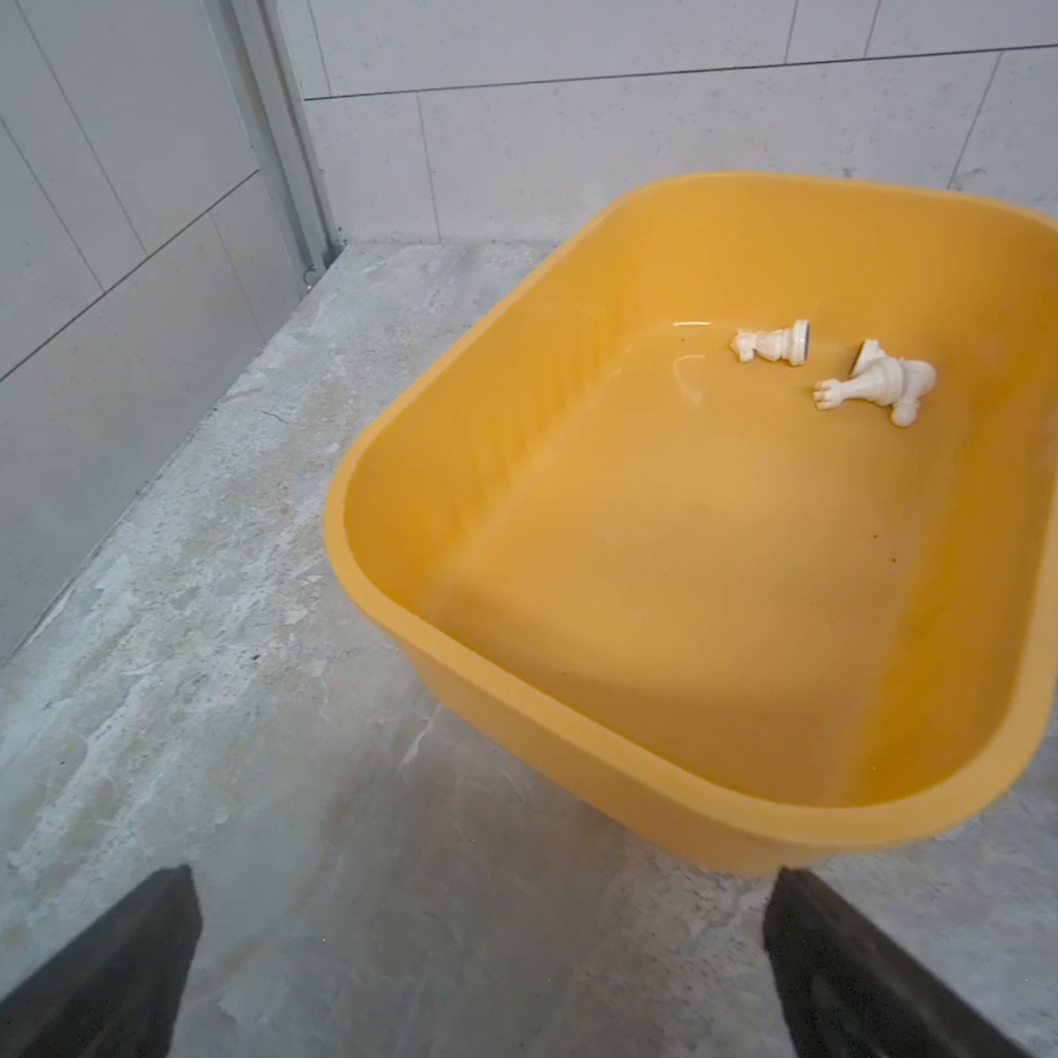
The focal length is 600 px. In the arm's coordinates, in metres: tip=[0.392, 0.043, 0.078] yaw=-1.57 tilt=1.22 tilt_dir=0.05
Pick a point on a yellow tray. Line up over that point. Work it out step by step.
Yellow tray: pixel (673, 800)
Where the gripper would land: (510, 990)
Gap right in the picture ≈ 0.035 m
Gap up in the picture ≈ 0.014 m
Picture right, in the arm's axes = (cos(yaw), sin(yaw)) = (cos(-1.57), sin(-1.57)) = (0.001, -1.000)
Picture up, in the arm's axes = (-sin(yaw), cos(yaw)) = (1.000, 0.001)
Move = gap right · picture right + gap up · picture up = 0.035 · (0.001, -1.000) + 0.014 · (1.000, 0.001) = (0.014, -0.035) m
Target = tip + move = (0.392, 0.043) + (0.014, -0.035) = (0.406, 0.008) m
Distance to move = √(0.014² + (-0.035)²) = 0.038 m
Lined up before the move (within 0.02 m)? 0.038 ≥ 0.02, so no
